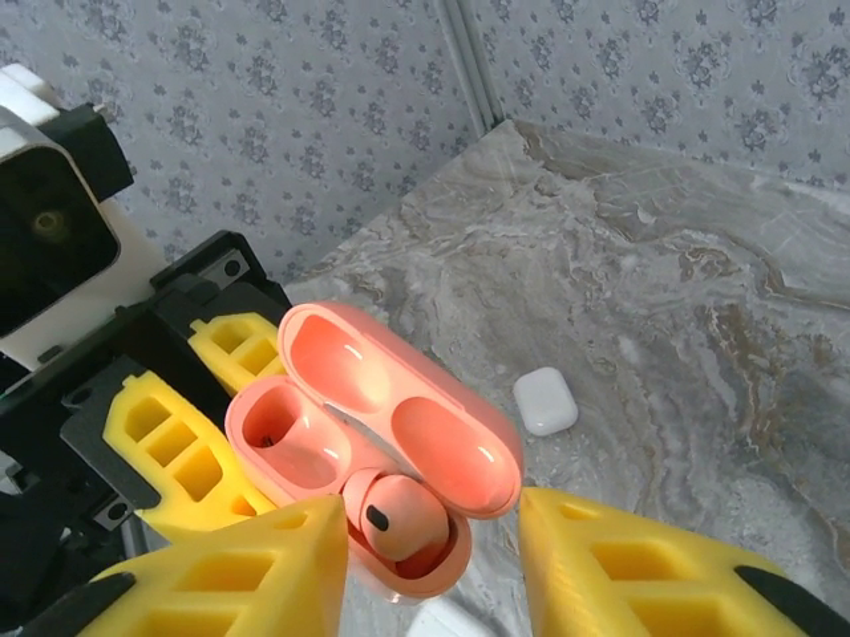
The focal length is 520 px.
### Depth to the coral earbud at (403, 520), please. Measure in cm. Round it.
10cm or so.

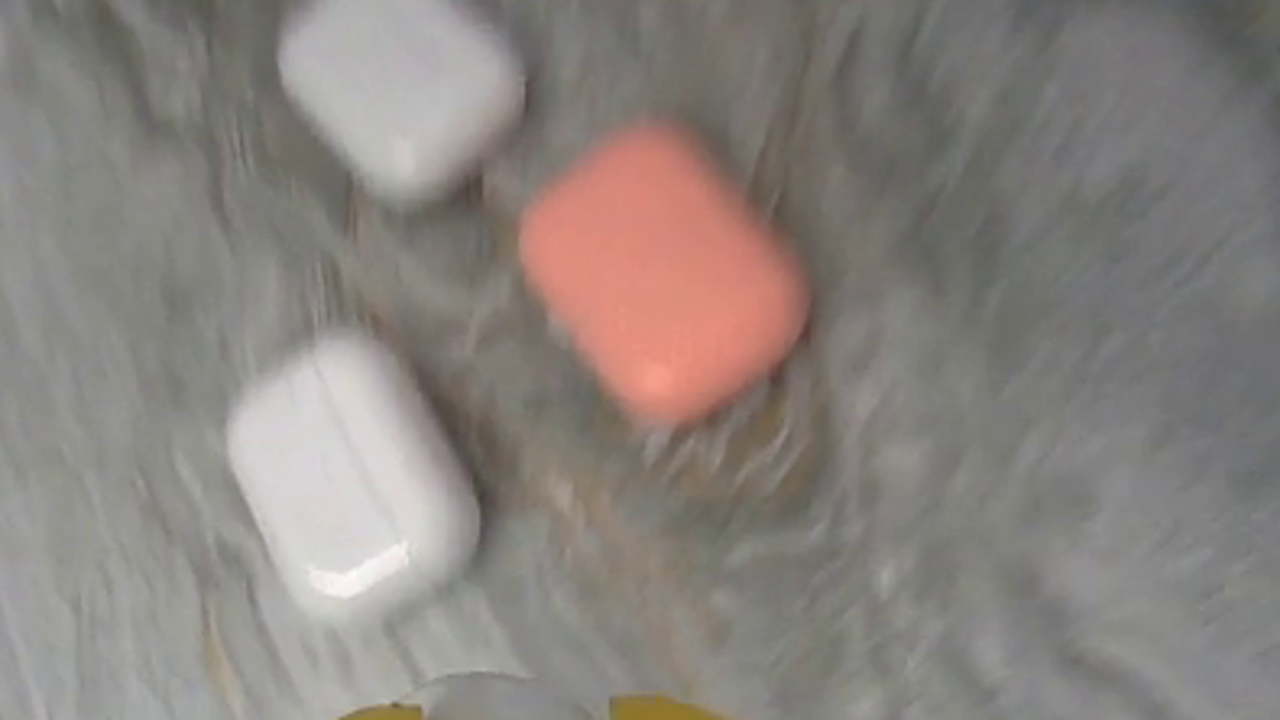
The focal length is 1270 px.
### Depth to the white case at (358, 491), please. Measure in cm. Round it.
26cm or so.

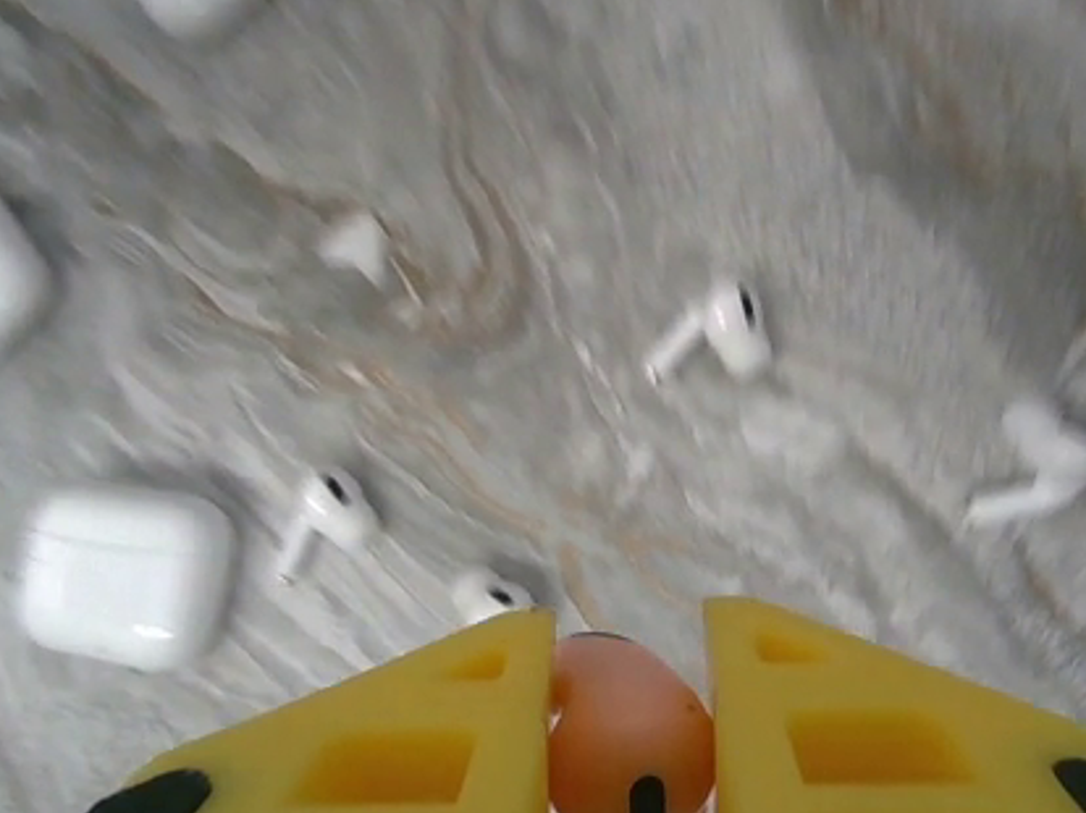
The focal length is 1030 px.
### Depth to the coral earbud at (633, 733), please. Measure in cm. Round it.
8cm or so.

